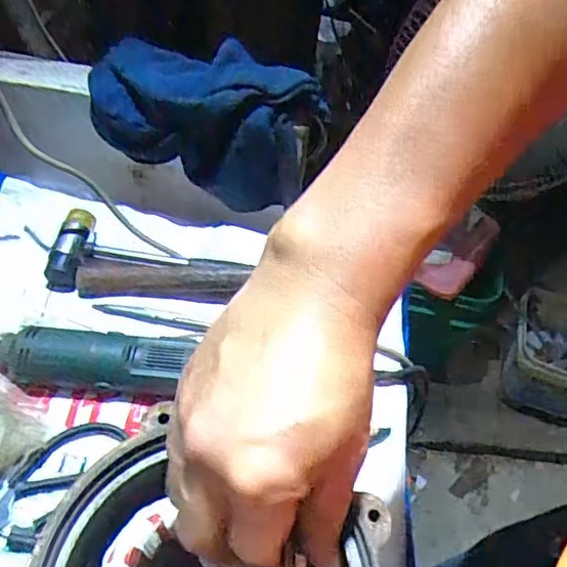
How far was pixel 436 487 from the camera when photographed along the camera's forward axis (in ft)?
4.414

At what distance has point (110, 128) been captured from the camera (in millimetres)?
573

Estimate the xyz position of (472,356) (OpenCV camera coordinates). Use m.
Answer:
(0.455, 0.176, 1.406)

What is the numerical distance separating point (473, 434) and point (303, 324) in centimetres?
128.7

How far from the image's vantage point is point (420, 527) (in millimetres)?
1301

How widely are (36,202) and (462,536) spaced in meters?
1.150

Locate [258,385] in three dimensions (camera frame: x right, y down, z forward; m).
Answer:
(-0.009, 0.038, 0.219)

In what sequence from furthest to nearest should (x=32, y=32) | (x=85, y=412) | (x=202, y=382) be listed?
(x=32, y=32), (x=85, y=412), (x=202, y=382)

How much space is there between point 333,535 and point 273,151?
1.386 ft

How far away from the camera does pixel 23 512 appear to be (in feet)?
1.426

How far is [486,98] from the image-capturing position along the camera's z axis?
22.0cm

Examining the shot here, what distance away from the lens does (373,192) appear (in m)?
0.226

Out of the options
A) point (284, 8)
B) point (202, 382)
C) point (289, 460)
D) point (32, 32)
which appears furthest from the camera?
point (284, 8)

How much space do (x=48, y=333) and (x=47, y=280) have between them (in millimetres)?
91

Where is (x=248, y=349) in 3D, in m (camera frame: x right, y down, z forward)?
(-0.014, 0.026, 0.227)

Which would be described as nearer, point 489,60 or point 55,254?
point 489,60

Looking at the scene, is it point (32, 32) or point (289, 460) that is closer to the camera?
point (289, 460)

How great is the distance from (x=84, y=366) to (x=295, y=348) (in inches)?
11.98

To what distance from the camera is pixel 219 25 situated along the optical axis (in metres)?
0.808

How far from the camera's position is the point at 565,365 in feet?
4.476

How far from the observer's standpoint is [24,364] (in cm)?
47.1

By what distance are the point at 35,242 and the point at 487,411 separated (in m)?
1.145

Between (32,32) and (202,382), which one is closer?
(202,382)
